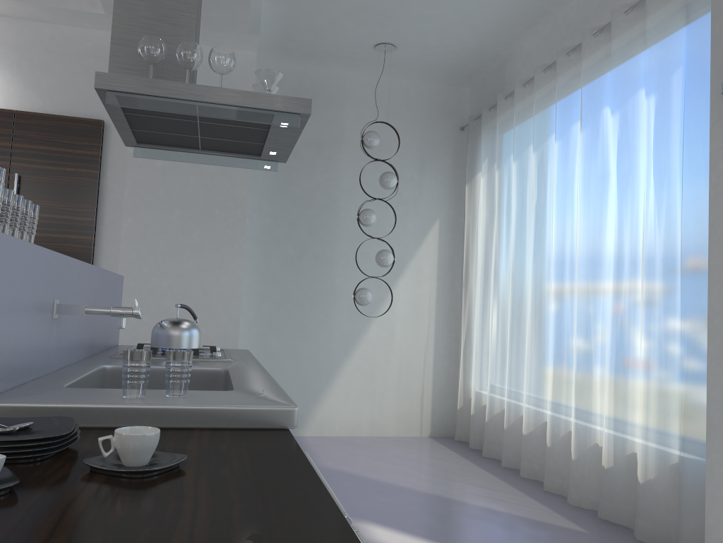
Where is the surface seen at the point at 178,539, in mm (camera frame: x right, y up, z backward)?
(-231, -337, -788)

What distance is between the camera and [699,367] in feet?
10.0

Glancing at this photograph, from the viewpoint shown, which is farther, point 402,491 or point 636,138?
point 402,491

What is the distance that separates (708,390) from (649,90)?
1684 millimetres

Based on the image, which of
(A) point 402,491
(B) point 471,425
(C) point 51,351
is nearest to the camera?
(C) point 51,351

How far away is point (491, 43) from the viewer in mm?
5328

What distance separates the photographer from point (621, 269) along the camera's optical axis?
3.70m

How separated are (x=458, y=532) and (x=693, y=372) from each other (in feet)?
4.83

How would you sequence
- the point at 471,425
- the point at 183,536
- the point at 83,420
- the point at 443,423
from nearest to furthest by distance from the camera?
the point at 183,536 → the point at 83,420 → the point at 471,425 → the point at 443,423

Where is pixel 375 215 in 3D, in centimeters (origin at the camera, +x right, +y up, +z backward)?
(12, 47, -534)

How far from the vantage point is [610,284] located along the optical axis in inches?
150

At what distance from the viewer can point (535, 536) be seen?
11.1 feet

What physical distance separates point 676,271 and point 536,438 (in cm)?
177

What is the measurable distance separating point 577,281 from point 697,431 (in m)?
1.29

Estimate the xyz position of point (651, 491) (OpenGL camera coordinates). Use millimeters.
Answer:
(1541, -1169, -3329)

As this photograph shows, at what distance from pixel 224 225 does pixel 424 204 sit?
2165 millimetres

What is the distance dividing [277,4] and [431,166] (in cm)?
220

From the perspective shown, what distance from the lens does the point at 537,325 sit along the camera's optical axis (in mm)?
4616

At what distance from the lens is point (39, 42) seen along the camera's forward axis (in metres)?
4.66

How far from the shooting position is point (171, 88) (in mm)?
2671

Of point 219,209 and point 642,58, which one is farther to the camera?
point 219,209

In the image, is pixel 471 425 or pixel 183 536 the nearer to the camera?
pixel 183 536

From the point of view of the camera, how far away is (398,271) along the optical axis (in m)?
6.11
